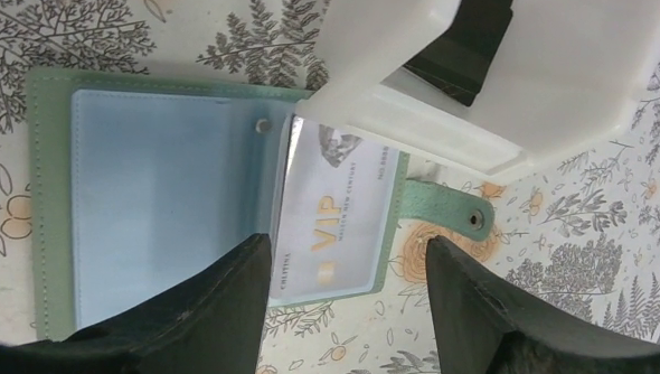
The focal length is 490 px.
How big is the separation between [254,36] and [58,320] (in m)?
0.131

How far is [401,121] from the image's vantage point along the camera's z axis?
0.610 feet

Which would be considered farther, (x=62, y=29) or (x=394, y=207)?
(x=394, y=207)

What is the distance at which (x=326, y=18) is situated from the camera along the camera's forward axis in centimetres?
19.8

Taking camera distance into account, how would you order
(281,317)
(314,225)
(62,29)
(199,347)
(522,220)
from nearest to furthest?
(199,347) → (62,29) → (314,225) → (281,317) → (522,220)

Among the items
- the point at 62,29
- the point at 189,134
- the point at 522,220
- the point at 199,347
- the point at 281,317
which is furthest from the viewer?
the point at 522,220

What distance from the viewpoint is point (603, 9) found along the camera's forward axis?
20.3 centimetres

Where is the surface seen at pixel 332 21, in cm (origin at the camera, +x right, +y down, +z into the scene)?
(0.1, -6.5, 19.1)

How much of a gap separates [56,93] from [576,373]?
0.560 ft

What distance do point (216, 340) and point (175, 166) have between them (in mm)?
111

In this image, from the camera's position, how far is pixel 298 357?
253 millimetres

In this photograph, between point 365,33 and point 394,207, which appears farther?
point 394,207

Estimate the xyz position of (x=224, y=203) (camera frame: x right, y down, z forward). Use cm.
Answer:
(-4.4, 0.7, 20.3)

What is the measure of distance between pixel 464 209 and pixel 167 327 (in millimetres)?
226

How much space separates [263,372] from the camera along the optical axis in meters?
0.245

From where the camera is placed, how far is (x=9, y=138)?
161 millimetres

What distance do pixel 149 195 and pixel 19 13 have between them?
0.072 meters

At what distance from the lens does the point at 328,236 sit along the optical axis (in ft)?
0.737

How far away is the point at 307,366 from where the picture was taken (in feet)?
0.846

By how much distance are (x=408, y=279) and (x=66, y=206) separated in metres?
0.177

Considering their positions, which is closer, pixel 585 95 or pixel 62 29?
pixel 62 29

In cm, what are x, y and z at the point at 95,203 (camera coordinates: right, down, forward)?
(-8.4, 0.6, 17.7)

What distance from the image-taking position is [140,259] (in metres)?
0.192
